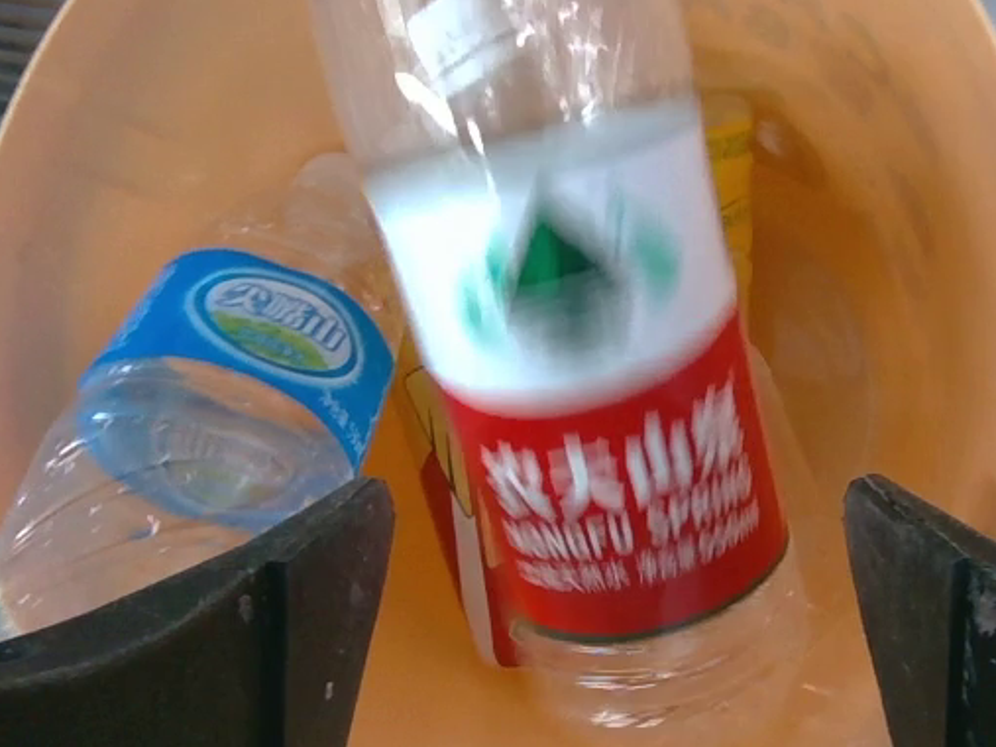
**Question:** How big is the sideways gap from the hand to the bin at (167, 114), and which way in centimeters?
**Answer:** left 12.2cm

**Question:** How far is the blue label at (232, 311) laterally from where the fingertips are in centimeters?
**Answer:** left 9.3cm

**Question:** Give the along-axis distance from the fingertip plane to the bin at (167, 114). Measure in centimeters.
**Answer:** ~12.1cm

